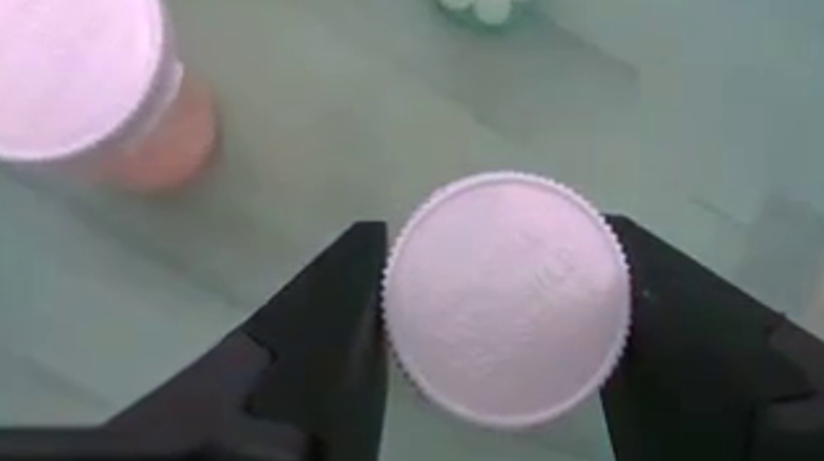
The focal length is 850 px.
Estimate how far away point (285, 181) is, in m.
0.15
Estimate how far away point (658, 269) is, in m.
0.09
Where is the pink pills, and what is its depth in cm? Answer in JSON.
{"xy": [45, 50], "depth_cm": 9.1}
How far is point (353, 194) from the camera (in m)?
0.15
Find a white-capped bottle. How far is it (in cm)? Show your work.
Location: (507, 300)
Opposite edges: (507, 173), (507, 428)
Span in pixels = 428 − 173 = 255 px
Real span ≈ 2.6 cm
Distance = focal length × real span ÷ span in pixels = 850 × 2.6 ÷ 255 = 8.7 cm
